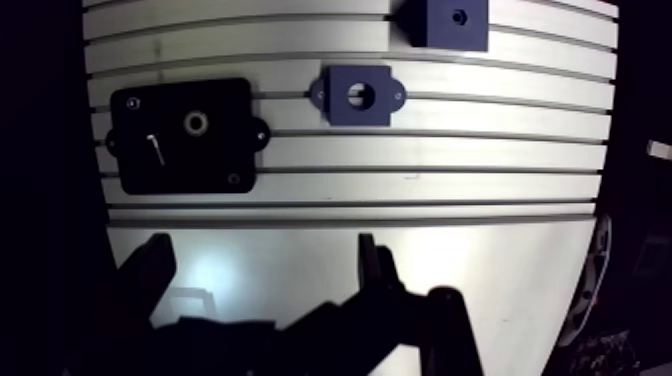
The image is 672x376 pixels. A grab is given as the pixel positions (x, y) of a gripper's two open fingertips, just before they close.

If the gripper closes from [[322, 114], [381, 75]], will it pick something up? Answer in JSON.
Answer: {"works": false, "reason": "finger_hits_object"}

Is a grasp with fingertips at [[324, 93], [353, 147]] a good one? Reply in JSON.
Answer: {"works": false, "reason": "finger_hits_object"}

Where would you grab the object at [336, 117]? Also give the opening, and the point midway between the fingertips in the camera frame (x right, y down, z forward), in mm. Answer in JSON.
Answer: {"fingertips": [[357, 59], [365, 129]], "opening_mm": 89, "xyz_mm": [36, -129, 467]}

